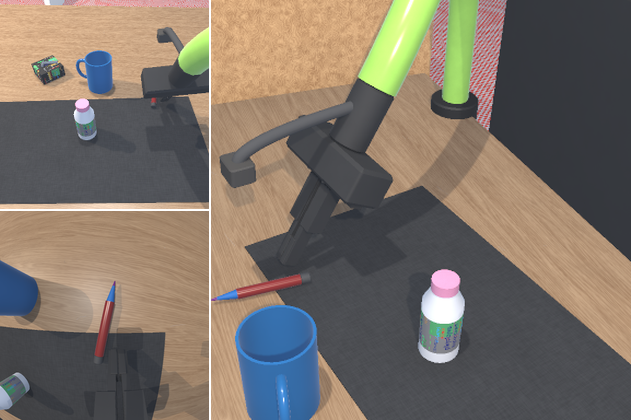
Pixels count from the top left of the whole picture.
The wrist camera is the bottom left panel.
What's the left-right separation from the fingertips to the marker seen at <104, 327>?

Left 16 millimeters.

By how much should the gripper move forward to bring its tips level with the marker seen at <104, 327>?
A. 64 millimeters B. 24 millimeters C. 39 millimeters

B.

